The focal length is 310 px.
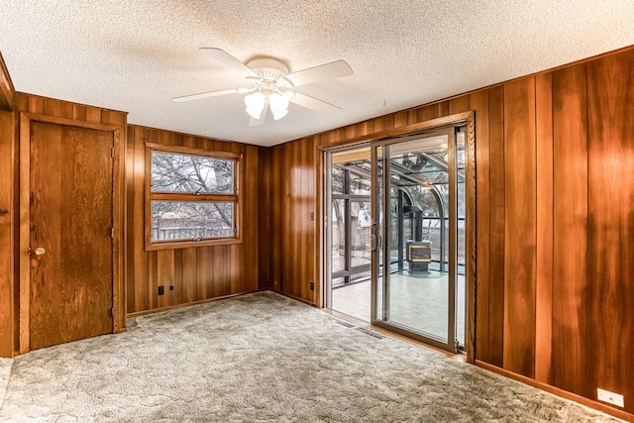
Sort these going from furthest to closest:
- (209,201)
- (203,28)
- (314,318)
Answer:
(209,201) > (314,318) > (203,28)

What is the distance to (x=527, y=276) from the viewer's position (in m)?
2.51

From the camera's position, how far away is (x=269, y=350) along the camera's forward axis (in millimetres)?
3084

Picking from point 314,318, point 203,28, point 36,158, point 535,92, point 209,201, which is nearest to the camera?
point 203,28

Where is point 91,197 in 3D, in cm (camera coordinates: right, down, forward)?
(-239, -15, 333)

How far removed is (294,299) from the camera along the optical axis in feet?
15.8

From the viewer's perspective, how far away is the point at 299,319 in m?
3.94

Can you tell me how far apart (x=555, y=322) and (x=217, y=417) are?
253 centimetres

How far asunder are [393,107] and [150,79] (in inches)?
90.1

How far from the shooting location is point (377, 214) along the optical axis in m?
3.75

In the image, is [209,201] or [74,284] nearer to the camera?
[74,284]

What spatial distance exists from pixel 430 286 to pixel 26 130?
4.44 m

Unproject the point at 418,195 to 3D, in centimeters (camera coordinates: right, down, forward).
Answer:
(115, -18, 356)

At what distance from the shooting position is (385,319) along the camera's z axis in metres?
3.70

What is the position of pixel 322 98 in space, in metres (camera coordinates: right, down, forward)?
(0.05, -1.10, 3.06)

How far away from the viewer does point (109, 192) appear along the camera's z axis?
3.44 metres

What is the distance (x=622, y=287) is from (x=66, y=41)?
399 cm

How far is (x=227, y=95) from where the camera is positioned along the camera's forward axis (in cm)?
294

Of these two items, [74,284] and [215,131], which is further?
[215,131]

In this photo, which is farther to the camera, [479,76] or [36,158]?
[36,158]

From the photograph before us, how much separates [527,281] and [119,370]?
3465mm

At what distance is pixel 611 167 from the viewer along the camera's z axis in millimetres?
2145

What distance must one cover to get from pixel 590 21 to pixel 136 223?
467cm
